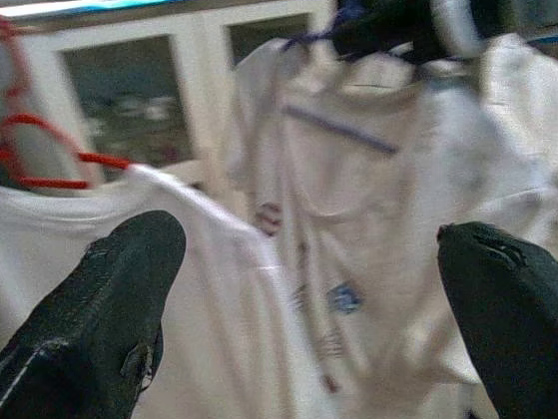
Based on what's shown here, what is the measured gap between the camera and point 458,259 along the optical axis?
9.3cm

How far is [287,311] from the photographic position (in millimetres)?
283

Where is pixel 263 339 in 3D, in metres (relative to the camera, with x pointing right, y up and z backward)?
(-0.012, -0.095, -0.298)

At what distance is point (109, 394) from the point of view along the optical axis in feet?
0.216

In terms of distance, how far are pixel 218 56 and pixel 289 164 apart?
1.889 feet

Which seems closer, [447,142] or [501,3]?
[501,3]

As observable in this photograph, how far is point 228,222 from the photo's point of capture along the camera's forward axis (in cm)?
27.5

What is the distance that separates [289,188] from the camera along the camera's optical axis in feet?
1.587

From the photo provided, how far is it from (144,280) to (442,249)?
0.071 metres

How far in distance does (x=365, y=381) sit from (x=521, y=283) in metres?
0.416

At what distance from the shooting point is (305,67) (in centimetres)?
43.0

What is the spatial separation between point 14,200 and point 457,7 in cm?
34.0

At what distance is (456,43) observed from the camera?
24.9cm

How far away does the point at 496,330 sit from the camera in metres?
0.078

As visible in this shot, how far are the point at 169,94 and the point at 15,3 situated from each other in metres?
0.725

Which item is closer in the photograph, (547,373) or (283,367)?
(547,373)

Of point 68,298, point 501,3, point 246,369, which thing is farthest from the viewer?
point 246,369

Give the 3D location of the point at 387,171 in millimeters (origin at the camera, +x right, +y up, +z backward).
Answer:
(99, 35, -372)

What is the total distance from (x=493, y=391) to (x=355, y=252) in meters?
0.342

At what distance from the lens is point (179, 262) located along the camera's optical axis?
0.101m

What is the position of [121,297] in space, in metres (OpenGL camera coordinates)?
(-0.027, -0.015, -0.068)

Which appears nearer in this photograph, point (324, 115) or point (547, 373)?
point (547, 373)

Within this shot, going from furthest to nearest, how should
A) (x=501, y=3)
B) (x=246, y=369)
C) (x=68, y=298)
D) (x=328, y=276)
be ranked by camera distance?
(x=328, y=276)
(x=246, y=369)
(x=501, y=3)
(x=68, y=298)
